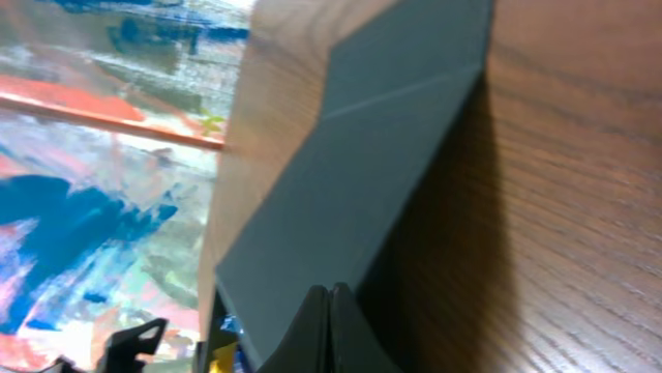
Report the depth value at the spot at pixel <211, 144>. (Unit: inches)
About 37.4 inches
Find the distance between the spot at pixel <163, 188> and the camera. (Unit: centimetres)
About 94.8 centimetres
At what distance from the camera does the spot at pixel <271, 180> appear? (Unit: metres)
About 0.462 metres
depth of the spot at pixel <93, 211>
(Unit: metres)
About 0.906 metres
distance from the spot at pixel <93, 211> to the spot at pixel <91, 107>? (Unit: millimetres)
About 285 millimetres
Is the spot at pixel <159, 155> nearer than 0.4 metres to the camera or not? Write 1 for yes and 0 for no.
0
